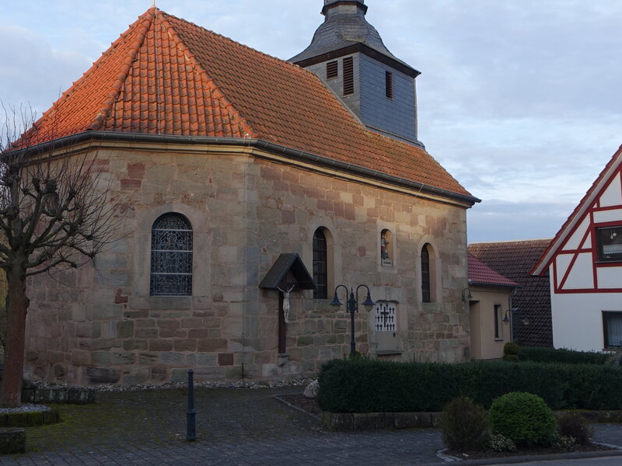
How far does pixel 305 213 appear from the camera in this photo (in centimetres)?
1708

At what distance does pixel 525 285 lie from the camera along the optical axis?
30496mm

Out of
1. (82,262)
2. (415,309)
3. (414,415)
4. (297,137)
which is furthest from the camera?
(415,309)

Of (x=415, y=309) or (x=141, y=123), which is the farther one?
(x=415, y=309)

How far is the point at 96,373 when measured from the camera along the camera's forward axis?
1402 cm

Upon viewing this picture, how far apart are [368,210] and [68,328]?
29.0 feet

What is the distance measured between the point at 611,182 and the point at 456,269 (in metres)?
5.58

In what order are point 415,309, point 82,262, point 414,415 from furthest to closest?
point 415,309, point 82,262, point 414,415

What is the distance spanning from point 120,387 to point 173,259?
2909 mm

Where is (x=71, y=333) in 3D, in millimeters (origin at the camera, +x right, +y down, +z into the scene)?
(-5084, 2137, 14308)

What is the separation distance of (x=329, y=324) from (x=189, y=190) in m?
5.18

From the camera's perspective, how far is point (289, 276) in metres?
15.8

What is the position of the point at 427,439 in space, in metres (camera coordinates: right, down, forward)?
(1.73, 3.11, 10.64)

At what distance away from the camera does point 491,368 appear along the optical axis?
12.7 m

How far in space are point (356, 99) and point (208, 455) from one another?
1590 cm

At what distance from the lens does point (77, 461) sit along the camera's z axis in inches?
317

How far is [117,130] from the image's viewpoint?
47.3 ft

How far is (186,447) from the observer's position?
360 inches

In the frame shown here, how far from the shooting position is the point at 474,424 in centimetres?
966

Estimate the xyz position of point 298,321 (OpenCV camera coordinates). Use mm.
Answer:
(-300, 2116, 16514)

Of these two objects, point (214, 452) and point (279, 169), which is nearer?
point (214, 452)

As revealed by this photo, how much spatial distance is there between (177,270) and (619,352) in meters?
11.5

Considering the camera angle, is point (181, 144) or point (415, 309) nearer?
point (181, 144)
